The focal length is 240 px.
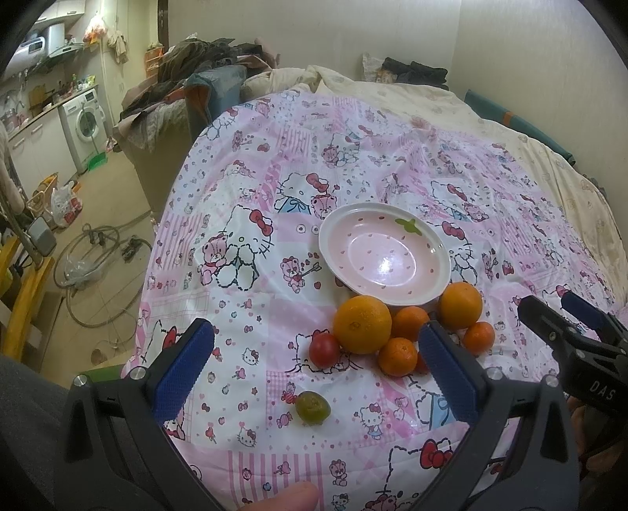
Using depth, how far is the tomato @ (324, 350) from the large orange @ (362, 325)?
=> ~4.5 cm
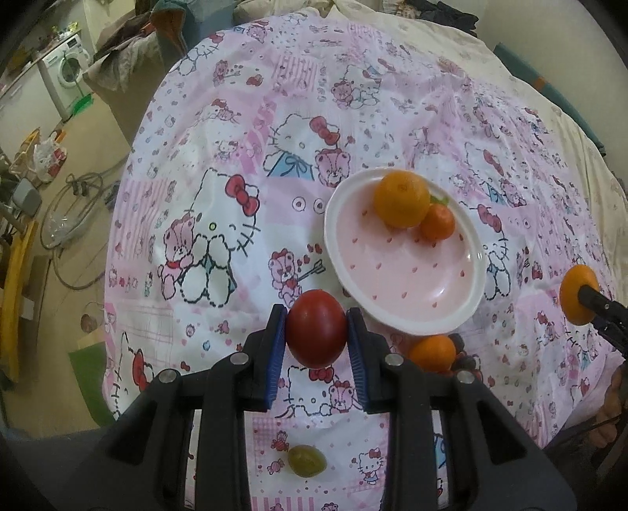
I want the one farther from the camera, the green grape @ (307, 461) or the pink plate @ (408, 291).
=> the pink plate
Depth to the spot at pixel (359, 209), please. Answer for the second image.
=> ~26.7 cm
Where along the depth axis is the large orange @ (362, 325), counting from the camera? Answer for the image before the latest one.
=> ~22.6 cm
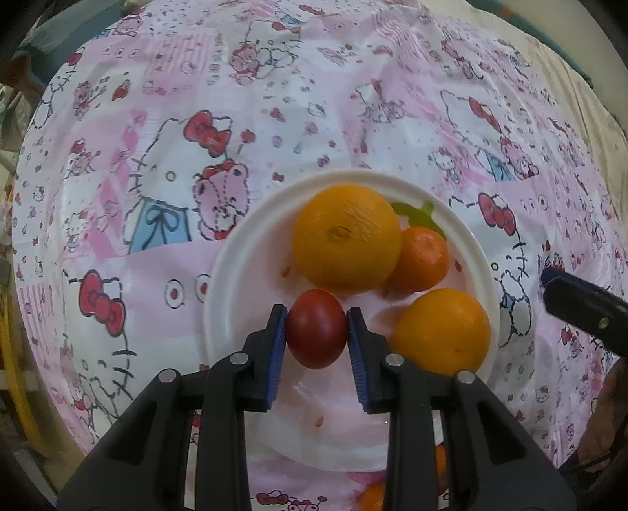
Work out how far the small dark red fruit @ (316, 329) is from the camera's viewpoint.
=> ~10.4 cm
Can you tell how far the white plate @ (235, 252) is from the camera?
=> ~13.6 cm
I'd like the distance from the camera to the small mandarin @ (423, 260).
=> ~13.7 cm
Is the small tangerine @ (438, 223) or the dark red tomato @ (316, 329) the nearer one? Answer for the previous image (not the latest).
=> the dark red tomato
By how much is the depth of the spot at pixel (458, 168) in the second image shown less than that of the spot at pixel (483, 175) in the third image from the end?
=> 23.4 cm
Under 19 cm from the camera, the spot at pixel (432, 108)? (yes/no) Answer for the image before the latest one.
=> no
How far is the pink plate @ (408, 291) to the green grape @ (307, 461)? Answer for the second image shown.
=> ~18.8 cm
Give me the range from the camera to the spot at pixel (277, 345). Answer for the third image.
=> ~9.0 cm
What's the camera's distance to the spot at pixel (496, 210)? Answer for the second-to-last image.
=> ~28.7 cm
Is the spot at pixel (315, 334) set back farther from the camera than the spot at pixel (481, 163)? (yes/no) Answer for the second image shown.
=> no
